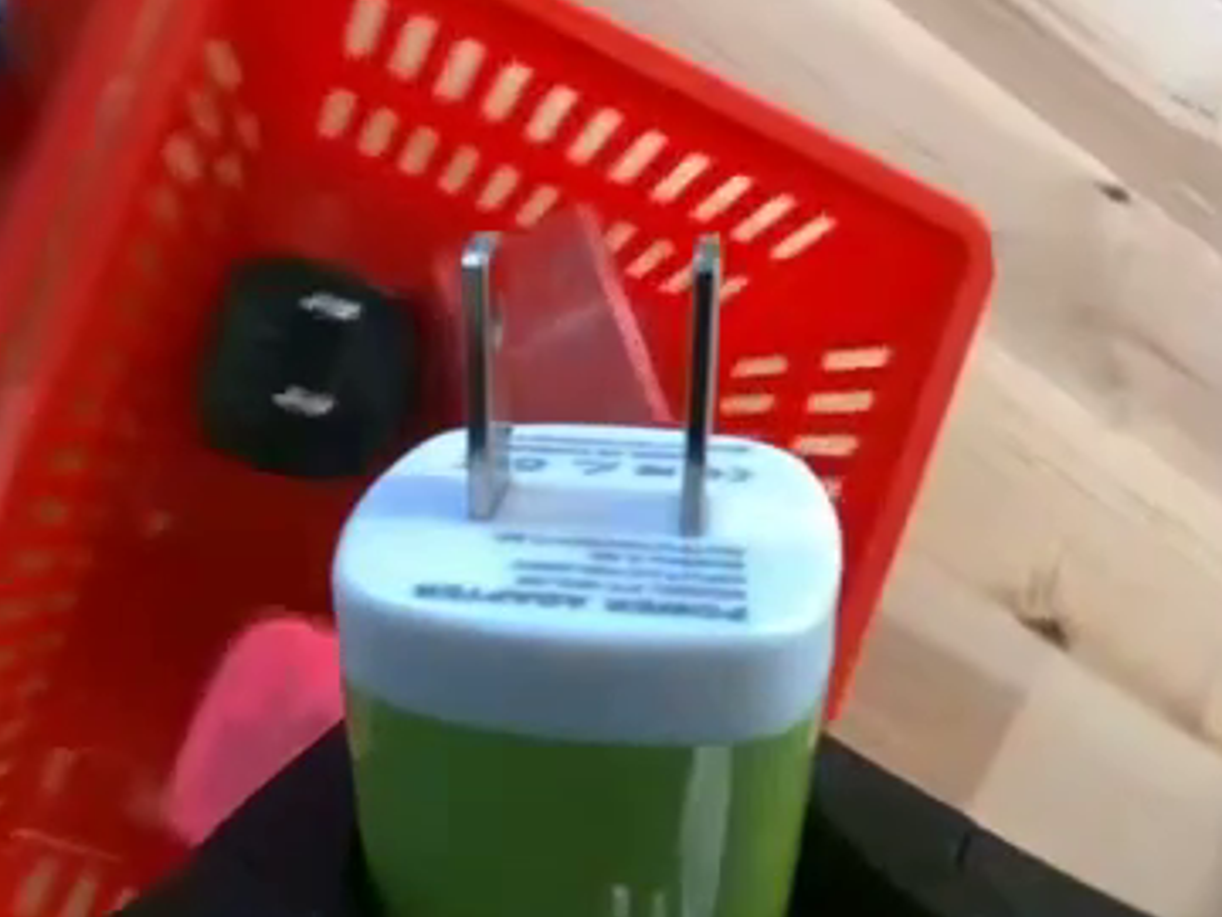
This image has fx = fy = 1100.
Question: Tapping the red tray at pixel (127, 579) on its right edge sends it which way, away from the centre or toward the centre of the image?
Answer: away from the centre

Question: If I pad the canvas so the black adapter at pixel (286, 365) ends up centred, which side needs the extra padding, right or left?
Answer: left

Question: A time-of-flight sensor at the camera times light round trips. Which gives the longer round trip: the black adapter at pixel (286, 365) or the plug adapter at pixel (585, 765)?
Answer: the black adapter

Question: In 'the plug adapter at pixel (585, 765) is ___ the camera than the black adapter at pixel (286, 365)', which phrase, closer to or farther from, would make the sentence wrong?
Answer: farther from

Question: If you ran np.fliplr on the photo, which side would the red tray at pixel (127, 579) appear on, left or right?
Answer: right

Question: A horizontal line sweeps up the photo from the bottom edge. Which of the plug adapter at pixel (585, 765) or the black adapter at pixel (286, 365) does it touch first?
Answer: the plug adapter

